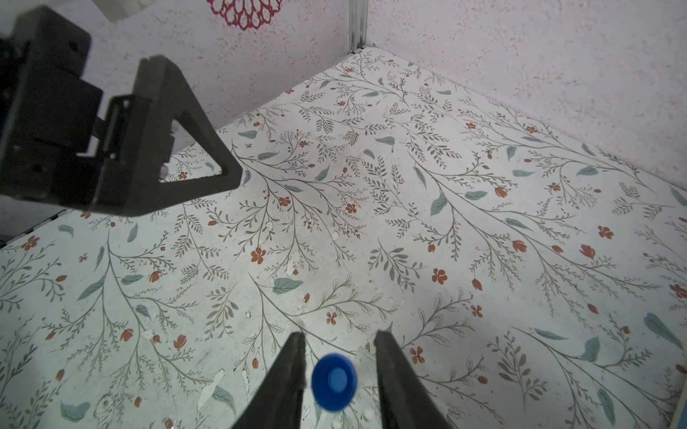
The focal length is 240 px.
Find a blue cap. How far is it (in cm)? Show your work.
Pixel: (335, 380)
Edges: (311, 382), (356, 382)
Span in the image = 356 - 311 = 45 px
Actual span ≈ 1.8 cm
Distance = focal length · actual span / span in the image = 240 · 1.8 / 45 = 9.6 cm
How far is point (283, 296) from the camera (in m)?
0.26
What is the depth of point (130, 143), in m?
0.09
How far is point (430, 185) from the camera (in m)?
0.33
